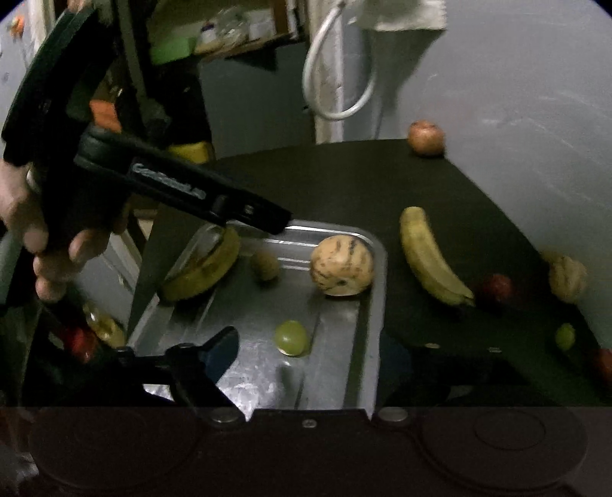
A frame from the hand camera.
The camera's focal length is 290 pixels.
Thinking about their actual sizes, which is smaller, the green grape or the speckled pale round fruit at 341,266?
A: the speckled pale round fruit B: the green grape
B
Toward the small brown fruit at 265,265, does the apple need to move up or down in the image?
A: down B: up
A
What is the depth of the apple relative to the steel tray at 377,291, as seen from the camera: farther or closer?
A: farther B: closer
A
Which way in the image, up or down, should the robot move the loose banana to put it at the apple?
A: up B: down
A
